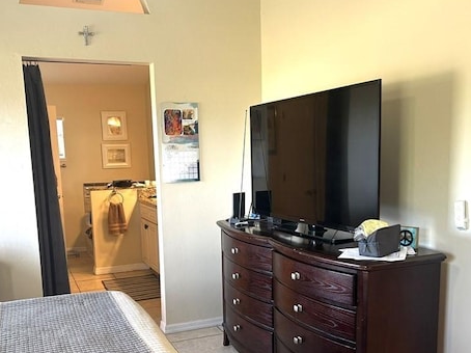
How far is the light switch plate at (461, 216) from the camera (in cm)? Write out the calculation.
Opposite edges: (460, 199), (461, 230)
Physical size ≈ 13.5 cm
Apparent size = √((461 − 460)² + (230 − 199)²) = 31 px
Focal length ≈ 490 px
Depth = focal length × physical size / apparent size = 490 × 13.5 / 31 = 213.4 cm
